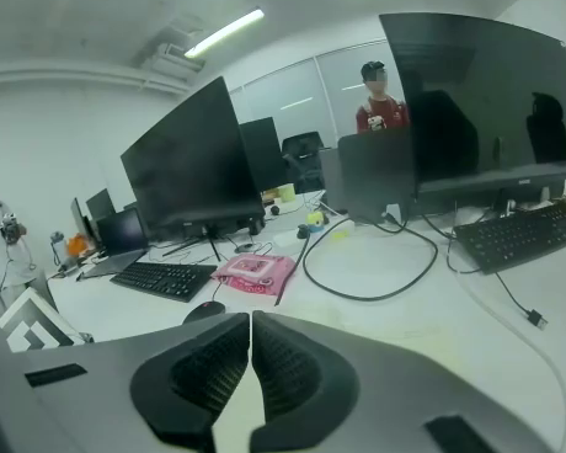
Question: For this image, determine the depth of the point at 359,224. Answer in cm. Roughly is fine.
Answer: 56 cm

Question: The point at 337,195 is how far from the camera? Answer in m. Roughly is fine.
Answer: 0.67 m

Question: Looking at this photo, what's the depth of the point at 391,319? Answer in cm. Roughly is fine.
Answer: 24 cm

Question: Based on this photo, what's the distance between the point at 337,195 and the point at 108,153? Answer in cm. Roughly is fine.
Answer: 312 cm

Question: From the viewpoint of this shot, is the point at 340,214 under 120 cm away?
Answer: Yep

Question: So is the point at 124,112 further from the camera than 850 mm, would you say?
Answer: Yep

